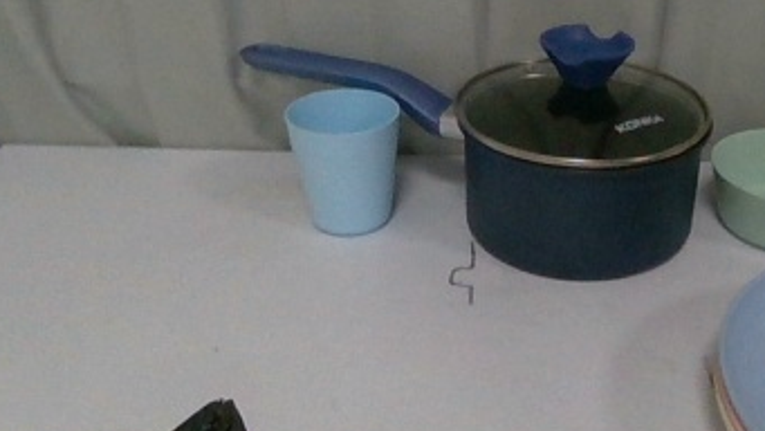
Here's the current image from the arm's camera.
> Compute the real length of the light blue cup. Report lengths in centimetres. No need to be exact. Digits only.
10
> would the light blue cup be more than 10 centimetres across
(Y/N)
N.
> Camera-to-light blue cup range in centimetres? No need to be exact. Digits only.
63
